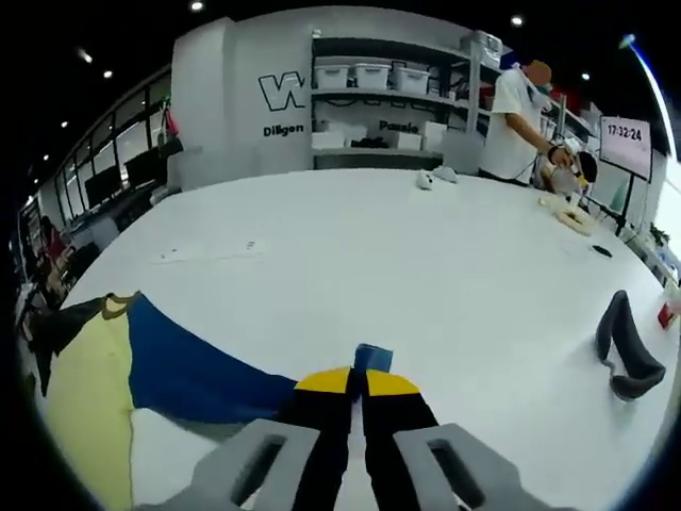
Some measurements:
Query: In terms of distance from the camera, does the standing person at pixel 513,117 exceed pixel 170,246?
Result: yes
